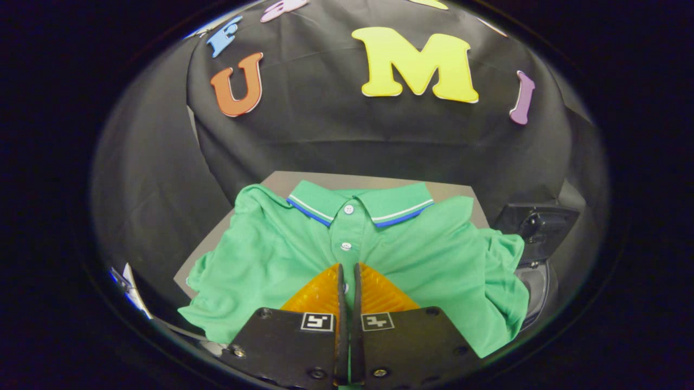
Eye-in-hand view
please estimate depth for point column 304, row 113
49.5 centimeters
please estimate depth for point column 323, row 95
44.2 centimeters
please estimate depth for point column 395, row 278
13.0 centimeters
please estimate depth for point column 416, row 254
14.6 centimeters
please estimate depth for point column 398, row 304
7.9 centimeters
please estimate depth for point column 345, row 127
51.9 centimeters
